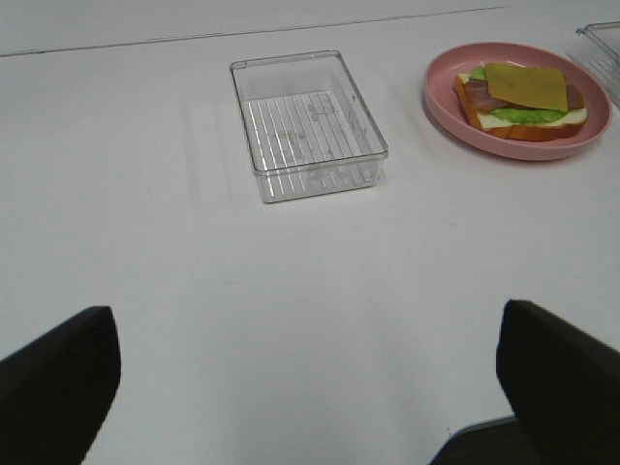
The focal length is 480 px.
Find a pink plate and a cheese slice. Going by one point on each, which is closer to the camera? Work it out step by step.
Pink plate: at (461, 58), depth ≈ 62.1 cm
Cheese slice: at (537, 87), depth ≈ 55.5 cm
Comparison: 55.5 < 62.1
Closer: cheese slice
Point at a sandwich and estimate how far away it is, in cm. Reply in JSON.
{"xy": [509, 101], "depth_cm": 53.3}
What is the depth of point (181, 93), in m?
0.595
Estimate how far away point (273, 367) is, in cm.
36.6
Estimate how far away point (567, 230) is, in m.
0.460
